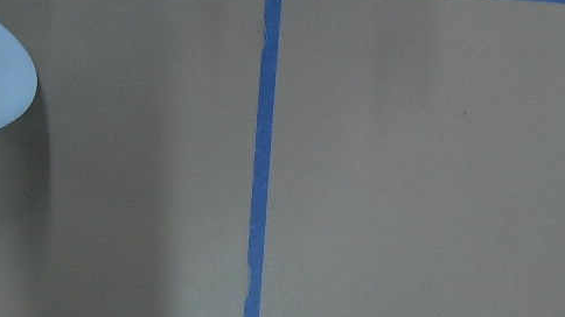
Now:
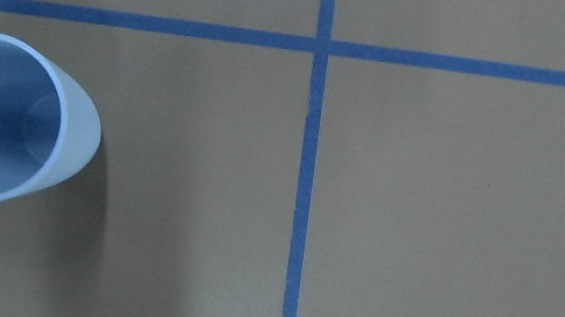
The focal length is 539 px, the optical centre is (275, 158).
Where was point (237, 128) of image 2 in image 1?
[187, 67]
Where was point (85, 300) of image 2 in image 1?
[39, 258]
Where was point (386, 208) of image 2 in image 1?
[353, 145]
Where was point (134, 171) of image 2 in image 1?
[79, 120]
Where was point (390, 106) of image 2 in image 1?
[352, 35]
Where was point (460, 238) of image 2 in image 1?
[433, 174]
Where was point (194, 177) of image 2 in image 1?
[144, 123]
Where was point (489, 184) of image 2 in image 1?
[463, 115]
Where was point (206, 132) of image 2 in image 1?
[153, 73]
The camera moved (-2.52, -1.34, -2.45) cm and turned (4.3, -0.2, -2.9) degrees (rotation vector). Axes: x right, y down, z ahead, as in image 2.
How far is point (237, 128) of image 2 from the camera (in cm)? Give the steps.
In image 1: (187, 67)
Lens distortion: small
Without the rotation = (187, 67) rotated by (-4.3, 0.2, 2.9) degrees = (193, 104)
Shift in x = 193 − 237 = -44 px
Pixels from centre = 193 − 275 = -82 px
Depth = (focal length × move right − pixels from centre × move ahead) / shift = (539 × (-2.52) − (-82) × (-2.45)) / (-44) = (-1358.28 − 200.9) / (-44) = -1559.18 / (-44) = 35.4 cm
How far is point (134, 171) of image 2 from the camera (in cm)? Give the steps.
In image 1: (79, 120)
Lens distortion: small
Without the rotation = (79, 120) rotated by (-4.3, 0.2, 2.9) degrees = (83, 151)
Shift in x = 83 − 134 = -51 px
Pixels from centre = 83 − 275 = -192 px
Depth = (focal length × move right − pixels from centre × move ahead) / shift = (539 × (-2.52) − (-192) × (-2.45)) / (-51) = (-1358.28 − 470.4) / (-51) = -1828.68 / (-51) = 35.9 cm
